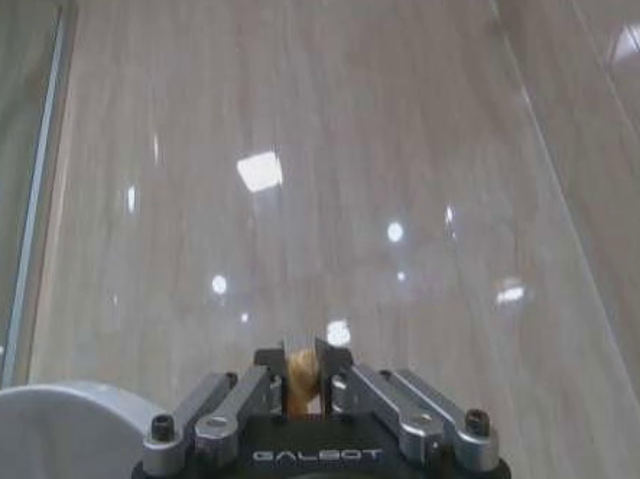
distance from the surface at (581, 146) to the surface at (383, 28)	47.3 cm
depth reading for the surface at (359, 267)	84.7 cm
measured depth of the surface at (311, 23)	108.5 cm
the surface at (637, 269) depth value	61.2 cm
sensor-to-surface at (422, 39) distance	98.7 cm
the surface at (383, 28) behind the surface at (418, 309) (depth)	23.5 cm
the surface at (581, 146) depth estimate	70.0 cm
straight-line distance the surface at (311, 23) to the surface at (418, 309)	58.0 cm
